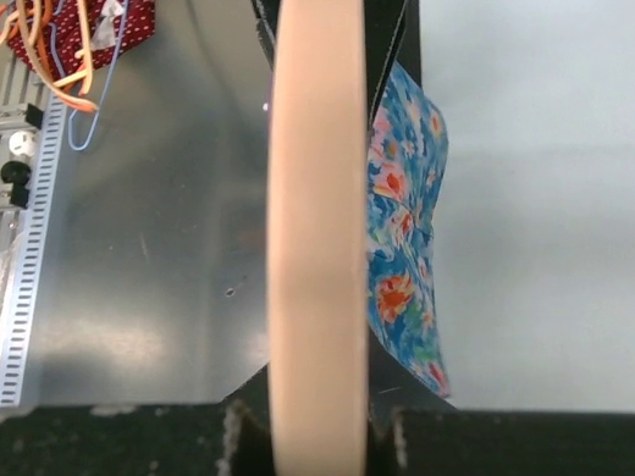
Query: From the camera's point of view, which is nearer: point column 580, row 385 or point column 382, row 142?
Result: Point column 382, row 142.
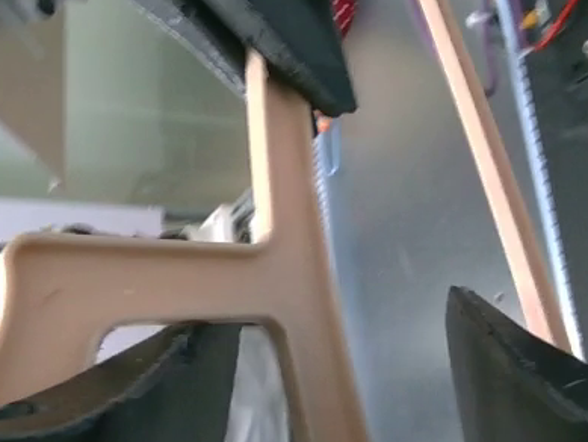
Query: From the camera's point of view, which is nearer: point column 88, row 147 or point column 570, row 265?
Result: Point column 570, row 265.
